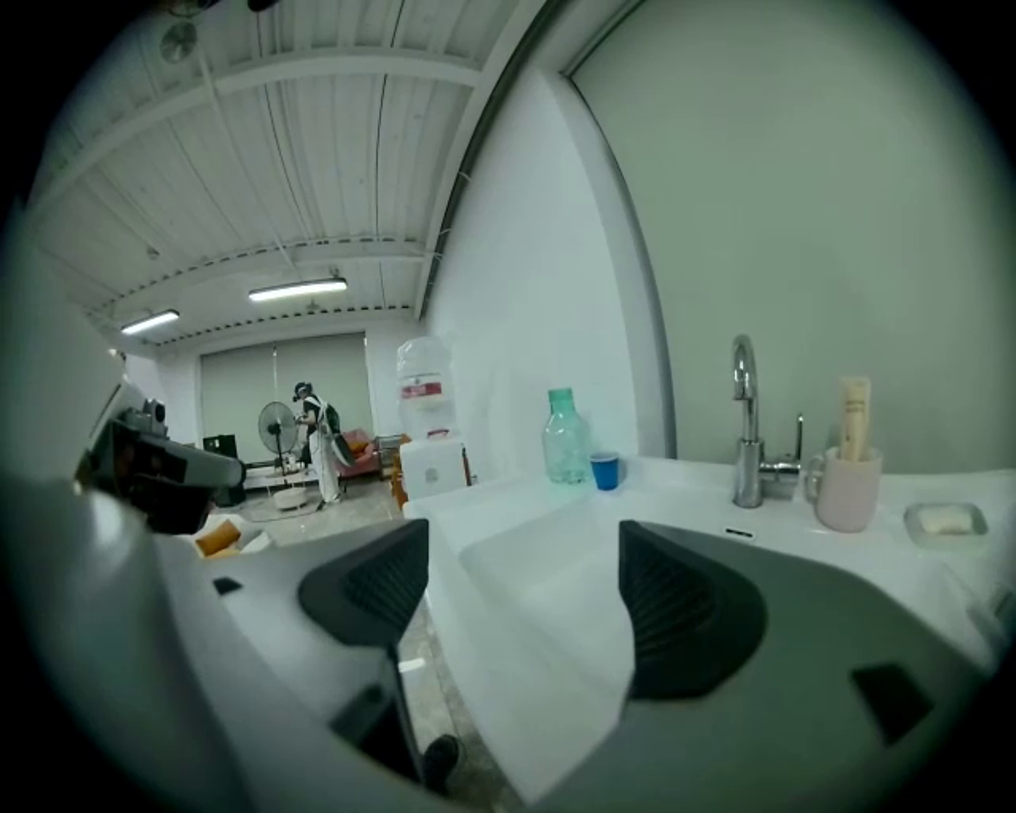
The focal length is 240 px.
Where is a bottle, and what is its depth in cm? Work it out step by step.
Pixel: (564, 437)
Opposite edges: (543, 436), (589, 436)
Apparent size = 589 - 543 = 46 px
Actual size ≈ 11.6 cm
Distance = focal length * actual size / apparent size = 240 * 11.6 / 46 = 60.5 cm
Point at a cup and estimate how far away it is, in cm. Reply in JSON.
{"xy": [604, 470], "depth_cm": 50.4}
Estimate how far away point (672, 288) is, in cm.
52.8
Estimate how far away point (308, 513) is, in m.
2.176
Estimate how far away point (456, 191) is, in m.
1.719
